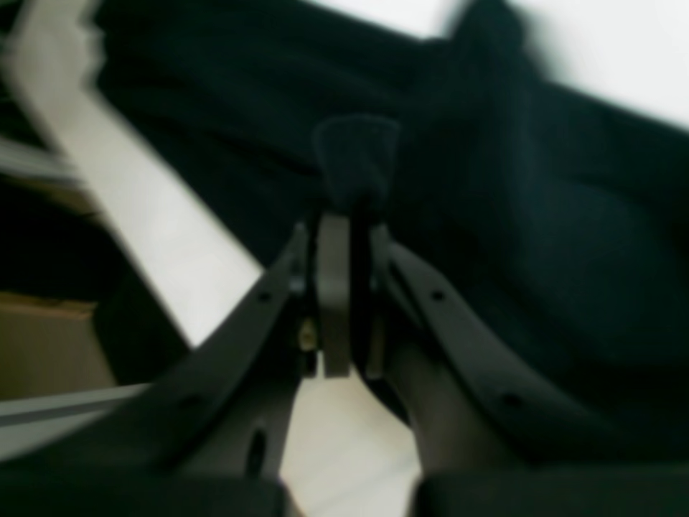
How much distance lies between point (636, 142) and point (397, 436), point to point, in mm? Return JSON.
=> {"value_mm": 186}
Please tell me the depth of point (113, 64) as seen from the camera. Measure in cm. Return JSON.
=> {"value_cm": 42.5}
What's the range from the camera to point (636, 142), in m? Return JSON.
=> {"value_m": 0.173}
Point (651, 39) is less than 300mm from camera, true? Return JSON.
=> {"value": true}
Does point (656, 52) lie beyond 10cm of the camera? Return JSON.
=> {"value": true}
